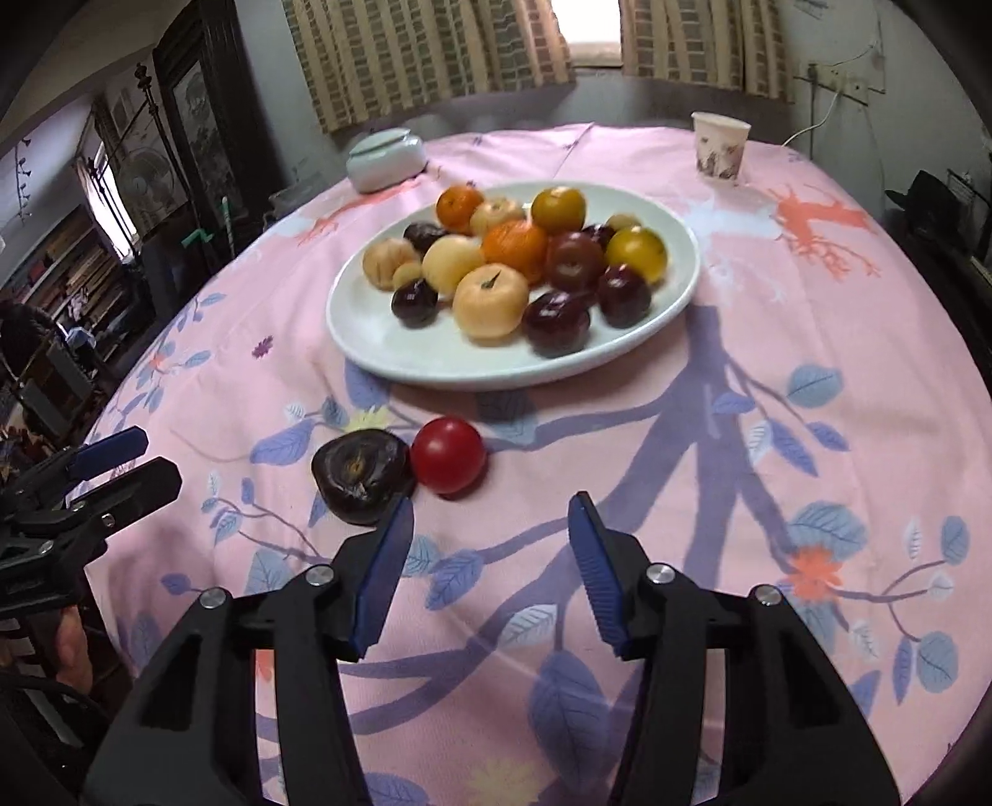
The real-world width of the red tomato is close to 3.4 cm.
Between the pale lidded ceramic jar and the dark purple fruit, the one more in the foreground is the dark purple fruit.
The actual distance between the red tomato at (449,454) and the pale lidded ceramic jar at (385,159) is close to 55.2 cm.
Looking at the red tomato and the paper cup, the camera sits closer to the red tomato.
